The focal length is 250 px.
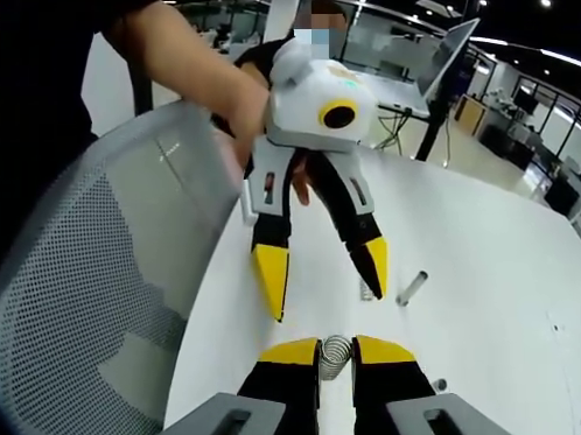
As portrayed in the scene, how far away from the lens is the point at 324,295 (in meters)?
0.269

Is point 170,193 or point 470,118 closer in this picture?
point 170,193

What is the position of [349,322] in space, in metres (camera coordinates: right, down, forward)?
(0.061, 0.114, 0.244)

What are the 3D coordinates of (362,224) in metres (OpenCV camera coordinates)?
(0.052, 0.005, 0.174)

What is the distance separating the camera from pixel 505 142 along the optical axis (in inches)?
126.98

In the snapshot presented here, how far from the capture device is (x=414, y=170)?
533 millimetres

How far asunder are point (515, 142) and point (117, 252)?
5.461 meters

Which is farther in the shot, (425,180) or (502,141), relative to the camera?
(502,141)

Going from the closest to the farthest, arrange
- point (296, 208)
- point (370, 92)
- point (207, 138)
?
point (370, 92), point (207, 138), point (296, 208)

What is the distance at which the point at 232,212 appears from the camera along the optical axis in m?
0.355

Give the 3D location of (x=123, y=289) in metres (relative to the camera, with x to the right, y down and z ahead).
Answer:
(-0.164, 0.065, 0.191)

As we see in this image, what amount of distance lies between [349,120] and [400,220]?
27.6 cm

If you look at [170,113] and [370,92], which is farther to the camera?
[170,113]

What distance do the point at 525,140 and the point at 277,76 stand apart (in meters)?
5.537

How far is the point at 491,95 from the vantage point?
3518 millimetres

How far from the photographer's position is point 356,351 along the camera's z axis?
0.298 ft

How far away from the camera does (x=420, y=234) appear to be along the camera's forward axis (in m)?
0.362

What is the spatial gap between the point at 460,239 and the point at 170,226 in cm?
45.0

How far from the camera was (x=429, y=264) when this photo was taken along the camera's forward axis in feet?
1.036

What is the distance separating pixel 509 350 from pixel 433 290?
0.517 ft

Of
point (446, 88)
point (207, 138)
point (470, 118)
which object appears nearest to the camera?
point (207, 138)

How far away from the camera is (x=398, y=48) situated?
4013mm

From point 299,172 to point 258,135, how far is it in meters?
0.054
